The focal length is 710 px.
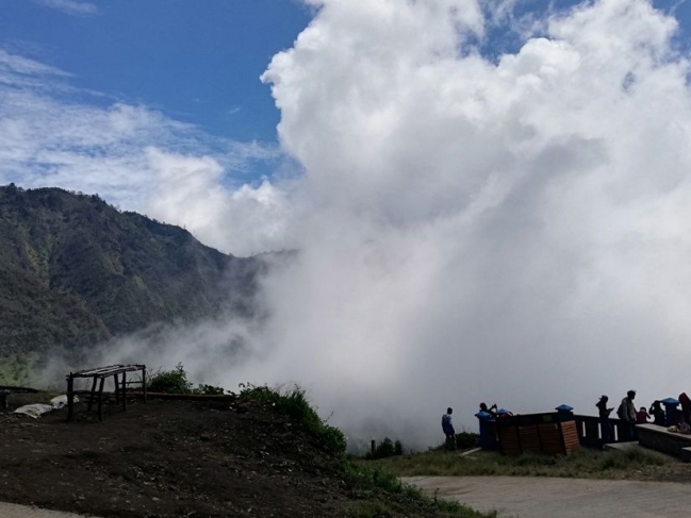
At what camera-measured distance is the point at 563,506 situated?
12.7 meters

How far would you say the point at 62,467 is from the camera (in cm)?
804

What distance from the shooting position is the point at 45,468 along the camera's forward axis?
7.90m

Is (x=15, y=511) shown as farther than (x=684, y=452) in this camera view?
No

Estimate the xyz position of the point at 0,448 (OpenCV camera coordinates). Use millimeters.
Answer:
(-4212, 2316, 8663)

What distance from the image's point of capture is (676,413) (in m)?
23.7

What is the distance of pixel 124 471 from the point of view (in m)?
8.29

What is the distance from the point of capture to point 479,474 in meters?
19.5

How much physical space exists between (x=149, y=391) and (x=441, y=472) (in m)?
9.15

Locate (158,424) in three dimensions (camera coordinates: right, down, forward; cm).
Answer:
(-298, 265, 1130)

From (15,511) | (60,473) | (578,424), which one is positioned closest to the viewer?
(15,511)

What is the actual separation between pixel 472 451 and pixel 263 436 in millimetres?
14558

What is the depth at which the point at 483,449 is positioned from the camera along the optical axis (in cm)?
2444

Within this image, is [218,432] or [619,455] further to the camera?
[619,455]

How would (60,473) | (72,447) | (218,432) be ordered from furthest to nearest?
(218,432)
(72,447)
(60,473)

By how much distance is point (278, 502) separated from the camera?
834 cm

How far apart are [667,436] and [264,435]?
1332 cm

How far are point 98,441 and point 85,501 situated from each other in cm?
278

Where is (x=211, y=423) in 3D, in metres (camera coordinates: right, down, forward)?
(-2.22, 2.74, 11.76)

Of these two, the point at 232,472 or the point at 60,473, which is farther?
the point at 232,472

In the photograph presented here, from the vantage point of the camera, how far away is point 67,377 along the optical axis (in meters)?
11.5

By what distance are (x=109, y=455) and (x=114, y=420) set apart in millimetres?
3191

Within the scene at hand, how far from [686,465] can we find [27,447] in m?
14.7
